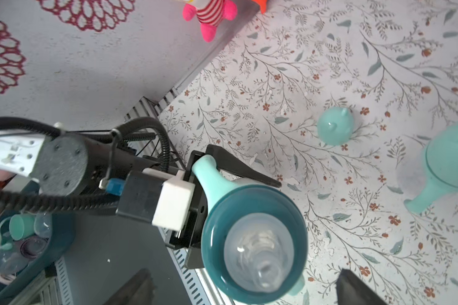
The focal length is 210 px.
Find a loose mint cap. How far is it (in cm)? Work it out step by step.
Position in the image: (335, 125)
Edges: (317, 126), (353, 126)
Apparent size = 353 - 317 = 36 px
True size ≈ 6.4 cm
Depth = focal length × true size / apparent size = 210 × 6.4 / 36 = 37.3 cm
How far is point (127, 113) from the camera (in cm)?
67.8
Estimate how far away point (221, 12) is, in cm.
51.9
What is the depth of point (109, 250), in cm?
56.7
